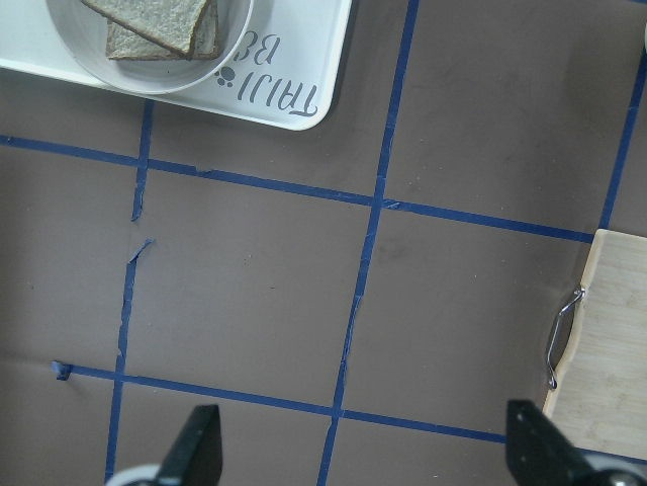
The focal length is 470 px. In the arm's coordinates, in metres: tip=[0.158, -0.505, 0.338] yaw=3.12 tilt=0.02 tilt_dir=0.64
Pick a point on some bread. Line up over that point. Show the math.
Bread: pixel (167, 22)
Spot straight below the gripper: (343, 264)
Offset right in the picture ≈ -0.156 m
Offset up in the picture ≈ 0.232 m
Picture right, in the arm's axes = (cos(yaw), sin(yaw)) = (cos(3.12), sin(3.12)) = (-1.000, 0.022)
Picture up, in the arm's axes = (-sin(yaw), cos(yaw)) = (-0.022, -1.000)
Move = offset right · picture right + offset up · picture up = -0.156 · (-1.000, 0.022) + 0.232 · (-0.022, -1.000) = (0.151, -0.235) m
New position = tip + move = (0.158, -0.505) + (0.151, -0.235) = (0.309, -0.740) m
Distance to move = √(0.151² + (-0.235)²) = 0.279 m
Lined up to begin with (within 0.02 m)? 0.279 ≥ 0.02, so no
